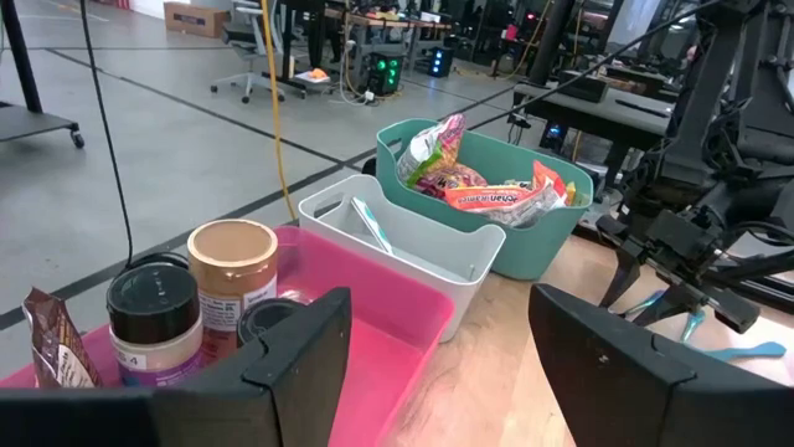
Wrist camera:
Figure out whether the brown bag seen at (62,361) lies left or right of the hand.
left
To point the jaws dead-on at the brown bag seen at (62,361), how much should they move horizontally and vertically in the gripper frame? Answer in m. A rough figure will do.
left: 0.16 meters / down: 0.06 meters
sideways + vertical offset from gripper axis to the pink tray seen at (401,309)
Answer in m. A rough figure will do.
left: 0.01 meters / down: 0.14 meters
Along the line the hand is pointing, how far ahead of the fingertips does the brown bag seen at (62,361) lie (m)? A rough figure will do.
0.05 meters
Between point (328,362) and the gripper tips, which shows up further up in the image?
the gripper tips
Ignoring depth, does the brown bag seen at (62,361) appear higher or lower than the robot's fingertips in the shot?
lower
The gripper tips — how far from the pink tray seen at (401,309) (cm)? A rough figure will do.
26 centimeters
